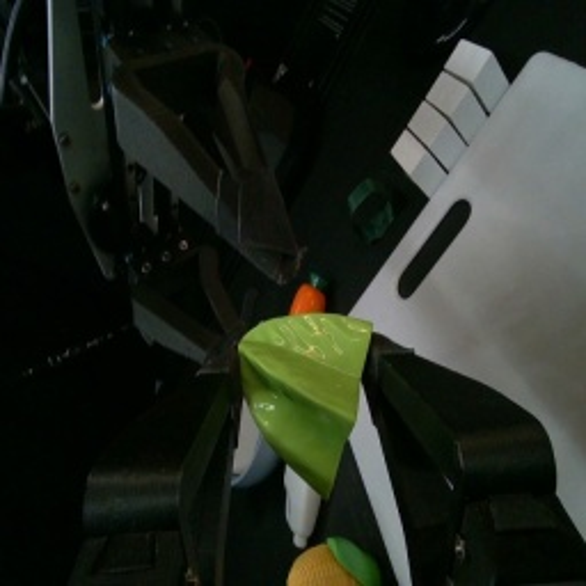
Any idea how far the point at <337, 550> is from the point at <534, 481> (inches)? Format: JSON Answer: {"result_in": 9}
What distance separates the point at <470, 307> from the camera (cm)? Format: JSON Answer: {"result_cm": 30}
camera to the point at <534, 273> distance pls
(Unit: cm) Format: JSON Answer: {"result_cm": 27}
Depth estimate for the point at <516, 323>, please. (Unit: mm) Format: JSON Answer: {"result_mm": 268}
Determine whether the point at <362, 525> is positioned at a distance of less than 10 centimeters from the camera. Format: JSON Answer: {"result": false}
